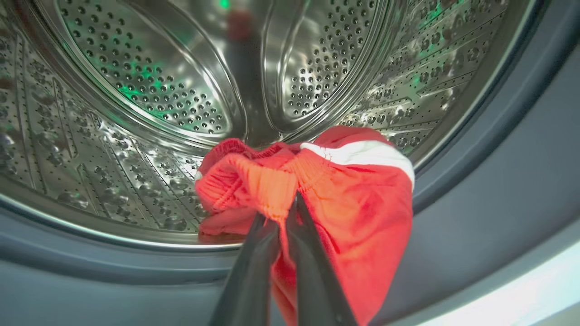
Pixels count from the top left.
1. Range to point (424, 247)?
Around 16.1 centimetres.
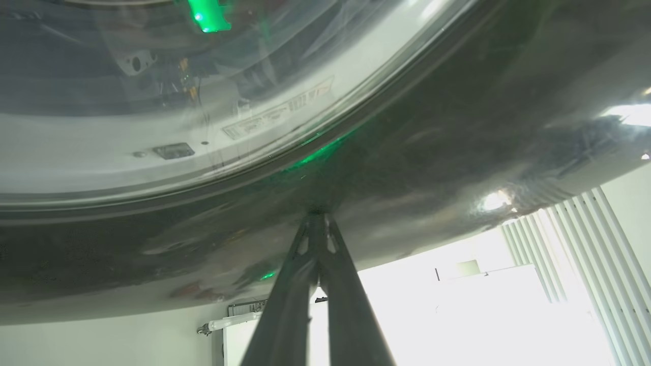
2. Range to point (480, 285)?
Around 132.4 centimetres.
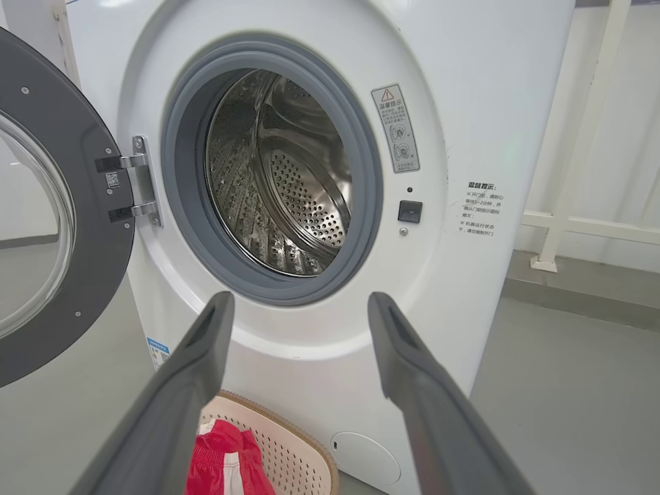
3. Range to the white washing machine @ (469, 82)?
Around 28.8 centimetres.
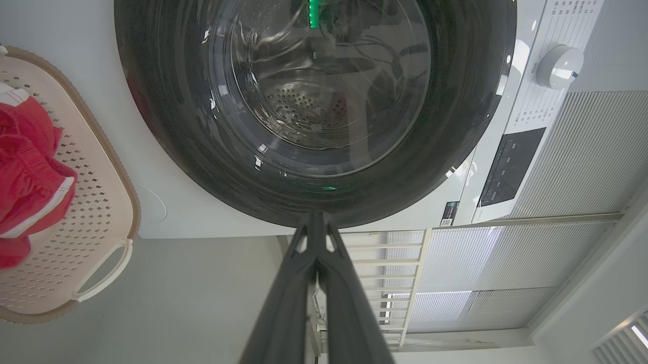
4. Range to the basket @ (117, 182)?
Around 39.3 centimetres.
